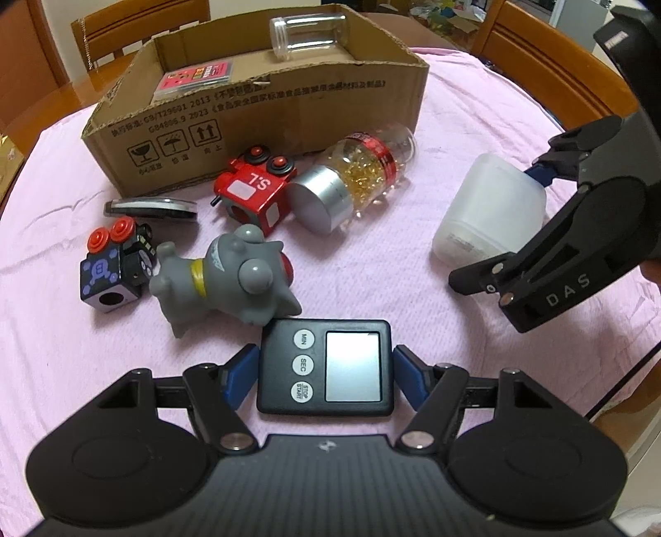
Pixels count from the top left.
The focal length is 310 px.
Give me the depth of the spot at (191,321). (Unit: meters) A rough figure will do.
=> about 0.16 meters
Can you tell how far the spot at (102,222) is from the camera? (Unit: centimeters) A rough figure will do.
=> about 20 centimeters
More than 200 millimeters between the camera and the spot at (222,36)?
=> yes
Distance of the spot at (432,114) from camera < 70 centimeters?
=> yes
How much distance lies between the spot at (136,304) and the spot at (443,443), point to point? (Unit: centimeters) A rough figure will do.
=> about 19 centimeters
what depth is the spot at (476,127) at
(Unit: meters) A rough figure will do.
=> about 0.26 meters
